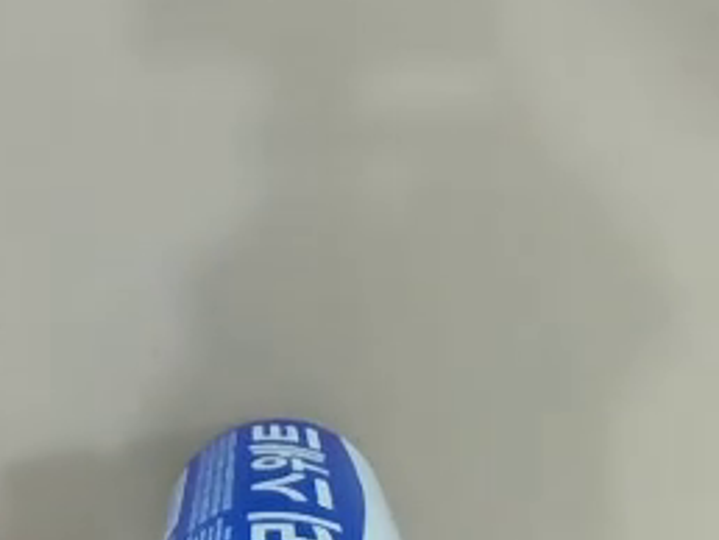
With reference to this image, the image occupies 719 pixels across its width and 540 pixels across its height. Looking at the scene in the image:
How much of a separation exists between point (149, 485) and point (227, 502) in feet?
0.22

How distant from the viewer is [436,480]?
242mm

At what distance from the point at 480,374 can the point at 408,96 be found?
0.07 metres

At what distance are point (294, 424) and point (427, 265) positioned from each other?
0.05m

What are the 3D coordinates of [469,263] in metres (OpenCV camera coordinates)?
(0.026, -0.002, 0.237)

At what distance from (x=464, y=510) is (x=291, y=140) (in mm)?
99

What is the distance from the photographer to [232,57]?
22.4 cm

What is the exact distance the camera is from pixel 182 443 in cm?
23.2

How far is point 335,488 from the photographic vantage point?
17.7 centimetres

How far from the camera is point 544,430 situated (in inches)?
9.61

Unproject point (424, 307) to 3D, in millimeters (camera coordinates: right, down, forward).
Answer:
(15, 9, 237)

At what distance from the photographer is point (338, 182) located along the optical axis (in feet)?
0.76

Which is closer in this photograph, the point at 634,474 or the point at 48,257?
the point at 48,257

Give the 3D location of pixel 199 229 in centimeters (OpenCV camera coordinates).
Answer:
(-3.6, -0.9, 22.8)

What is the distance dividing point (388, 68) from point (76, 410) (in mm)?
107

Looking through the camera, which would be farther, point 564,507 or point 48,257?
point 564,507

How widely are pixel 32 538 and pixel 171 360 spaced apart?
0.06 m

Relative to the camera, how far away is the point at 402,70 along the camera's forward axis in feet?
0.76

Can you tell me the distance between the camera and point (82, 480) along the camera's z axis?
23.0 centimetres

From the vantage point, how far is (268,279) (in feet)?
0.76
